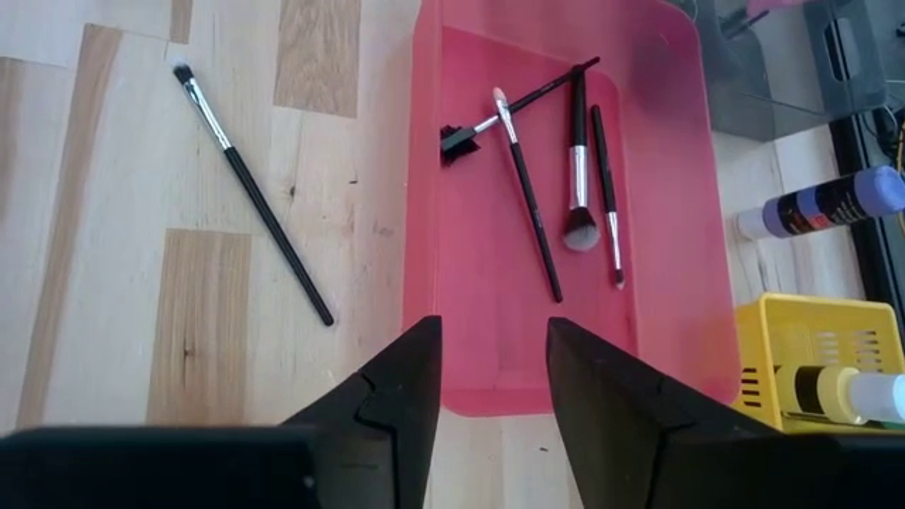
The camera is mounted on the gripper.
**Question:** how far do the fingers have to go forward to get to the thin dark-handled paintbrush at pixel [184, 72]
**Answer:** approx. 6.1 in

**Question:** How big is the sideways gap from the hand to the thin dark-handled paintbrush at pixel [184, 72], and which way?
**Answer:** left 5.8 in

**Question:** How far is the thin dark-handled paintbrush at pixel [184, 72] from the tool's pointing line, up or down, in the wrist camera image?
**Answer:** up 2.4 in

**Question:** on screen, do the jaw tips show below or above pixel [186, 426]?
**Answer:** above

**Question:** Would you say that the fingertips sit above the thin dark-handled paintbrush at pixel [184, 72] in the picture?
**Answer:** no

